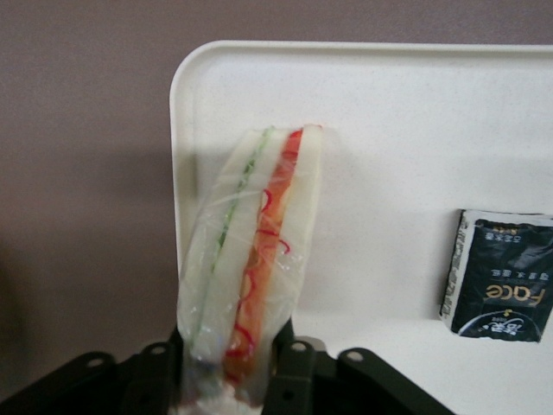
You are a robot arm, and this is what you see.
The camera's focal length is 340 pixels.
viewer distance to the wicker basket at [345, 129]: no wicker basket in this image
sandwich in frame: yes
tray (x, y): [389, 156]
